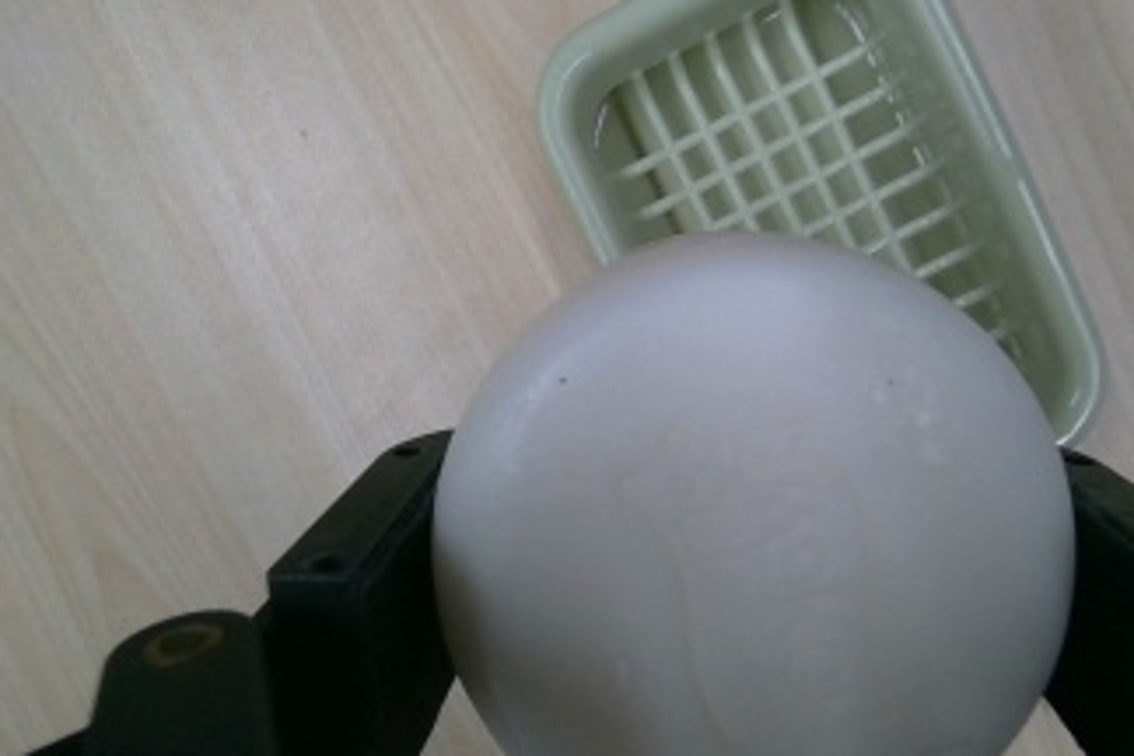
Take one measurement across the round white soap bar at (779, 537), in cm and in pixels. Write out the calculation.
Actual size: about 6.2 cm
Edge pixels: (435, 537), (1072, 537)
Size in the image = 1072 - 435 = 637 px
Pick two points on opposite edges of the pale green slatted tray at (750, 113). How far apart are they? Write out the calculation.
Actual size: about 10.5 cm
Edge pixels: (562, 49), (1052, 240)
Size in the image = sqrt((1052 - 562)^2 + (240 - 49)^2) = 526 px
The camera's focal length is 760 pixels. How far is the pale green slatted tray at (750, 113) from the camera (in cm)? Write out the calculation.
Distance = focal length * actual size / size in the image = 760 * 10.5 / 526 = 15.2 cm
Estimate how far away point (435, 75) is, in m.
0.183
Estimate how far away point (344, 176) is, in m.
0.187
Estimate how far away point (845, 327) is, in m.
0.068
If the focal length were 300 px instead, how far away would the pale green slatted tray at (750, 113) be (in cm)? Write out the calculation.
Distance = focal length * actual size / size in the image = 300 * 10.5 / 526 = 6.0 cm
